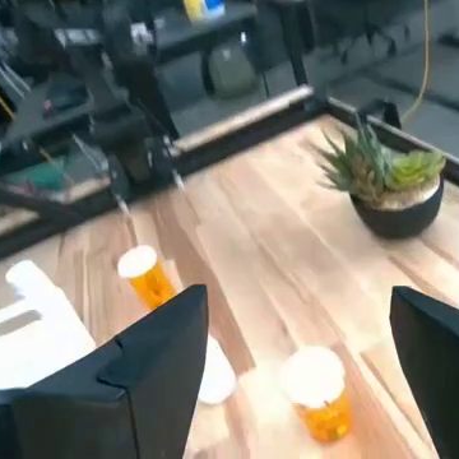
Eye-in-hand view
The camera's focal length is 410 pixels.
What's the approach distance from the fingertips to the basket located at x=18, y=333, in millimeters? About 281 millimeters
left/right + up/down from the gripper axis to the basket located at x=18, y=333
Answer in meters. Left: 0.28 meters / down: 0.20 meters
